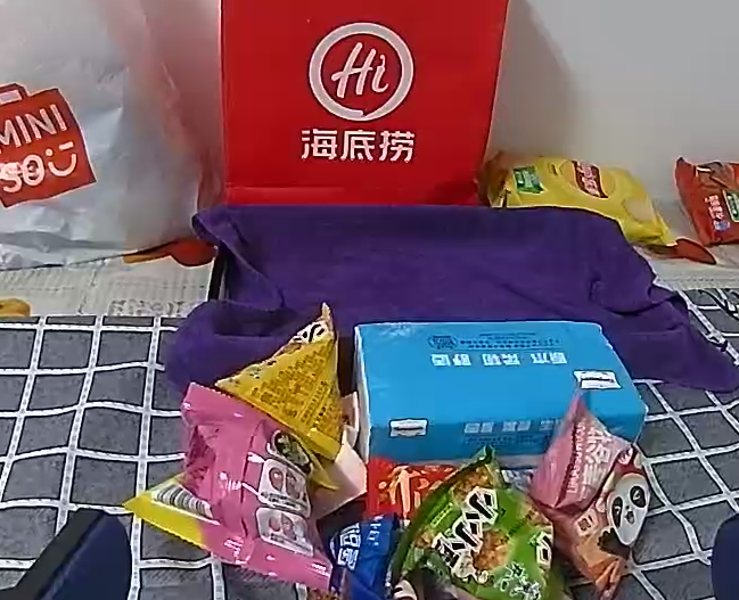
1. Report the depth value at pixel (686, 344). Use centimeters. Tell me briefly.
Pixel (686, 344) appears at a camera distance of 45.5 centimeters.
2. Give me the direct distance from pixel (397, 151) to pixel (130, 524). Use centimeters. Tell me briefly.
The 3D distance between pixel (397, 151) and pixel (130, 524) comes to 38.0 centimeters.
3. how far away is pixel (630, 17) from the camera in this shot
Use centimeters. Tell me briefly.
Pixel (630, 17) lies at roughly 64.6 centimeters from the camera.
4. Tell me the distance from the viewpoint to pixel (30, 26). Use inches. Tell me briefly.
The distance from the camera to pixel (30, 26) is 17.2 inches.
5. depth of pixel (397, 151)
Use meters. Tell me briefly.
Seen from the camera, pixel (397, 151) lies at a depth of 0.591 meters.
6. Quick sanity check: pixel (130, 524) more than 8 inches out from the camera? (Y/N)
Y
